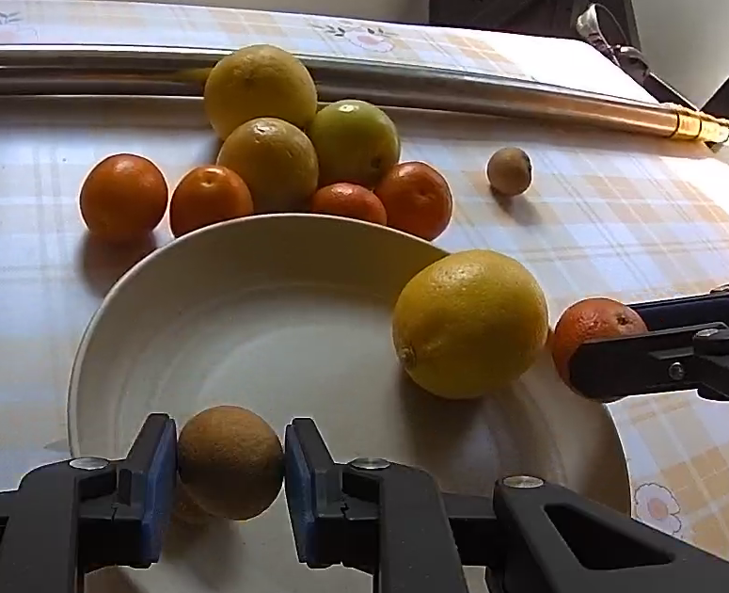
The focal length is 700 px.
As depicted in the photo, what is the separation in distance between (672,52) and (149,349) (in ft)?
4.550

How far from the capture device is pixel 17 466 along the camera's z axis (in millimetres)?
196

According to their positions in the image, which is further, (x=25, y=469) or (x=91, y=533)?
(x=25, y=469)

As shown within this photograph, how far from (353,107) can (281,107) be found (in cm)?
3.5

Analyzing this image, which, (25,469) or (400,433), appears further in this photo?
(400,433)

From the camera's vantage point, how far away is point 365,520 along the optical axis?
0.105 m

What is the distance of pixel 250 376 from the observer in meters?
0.250

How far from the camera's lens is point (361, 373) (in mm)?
269

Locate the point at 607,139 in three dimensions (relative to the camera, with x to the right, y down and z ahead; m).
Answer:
(0.195, -0.119, 0.524)

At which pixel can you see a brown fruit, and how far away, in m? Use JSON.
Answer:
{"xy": [231, 464], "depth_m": 0.138}

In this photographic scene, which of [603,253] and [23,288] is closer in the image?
[23,288]

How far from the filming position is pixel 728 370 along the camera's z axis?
17.2cm

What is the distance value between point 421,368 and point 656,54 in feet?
4.399

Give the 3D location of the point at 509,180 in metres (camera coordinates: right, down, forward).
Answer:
(0.085, -0.065, 0.397)

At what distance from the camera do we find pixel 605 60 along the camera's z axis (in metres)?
0.698

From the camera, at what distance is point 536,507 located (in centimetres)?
9.4

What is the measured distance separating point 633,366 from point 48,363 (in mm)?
194

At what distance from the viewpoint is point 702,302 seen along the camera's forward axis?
9.50 inches
